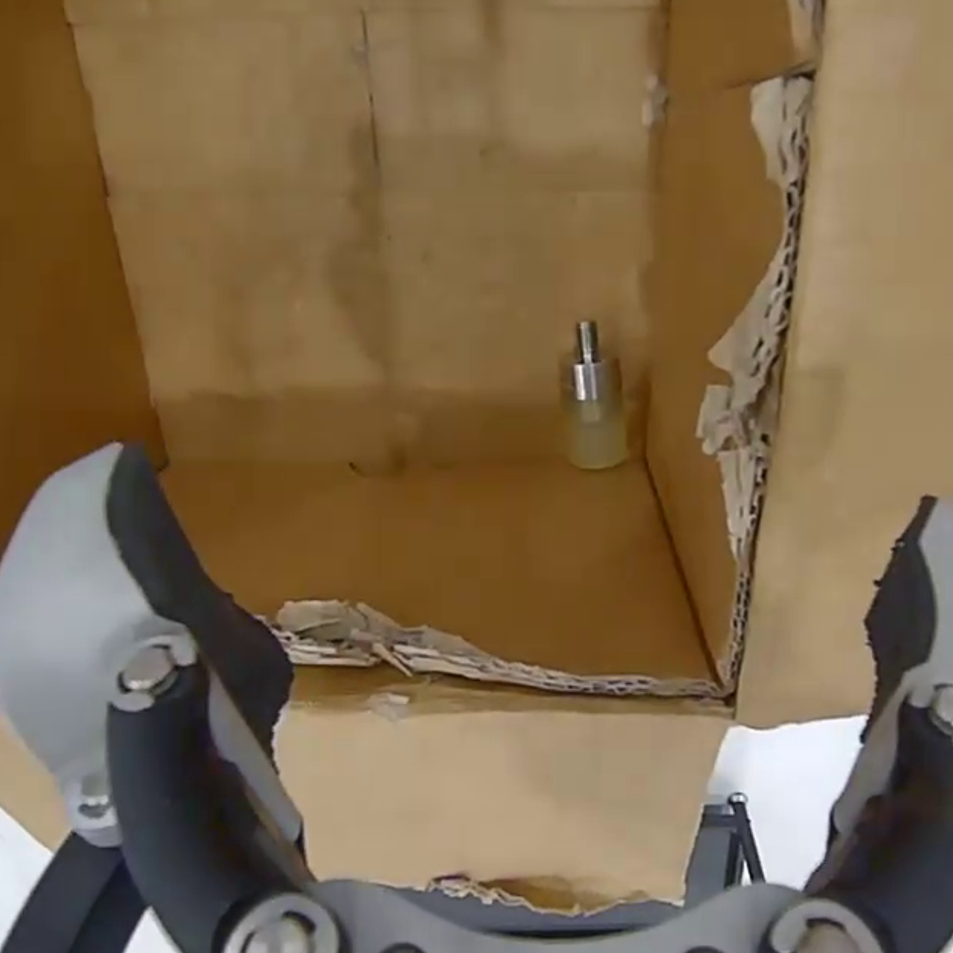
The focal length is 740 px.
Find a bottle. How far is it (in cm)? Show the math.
Location: (594, 397)
Edge pixels: (588, 319), (599, 469)
Apparent size = √((599 - 588)² + (469 - 319)²) = 150 px
Physical size ≈ 6.0 cm
Distance from the camera = focal length · physical size / apparent size = 740 · 6.0 / 150 = 29.6 cm
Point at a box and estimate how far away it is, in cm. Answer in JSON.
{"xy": [228, 55], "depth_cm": 26.3}
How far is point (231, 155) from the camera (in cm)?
27.6
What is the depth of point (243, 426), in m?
0.32
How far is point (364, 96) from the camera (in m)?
0.27
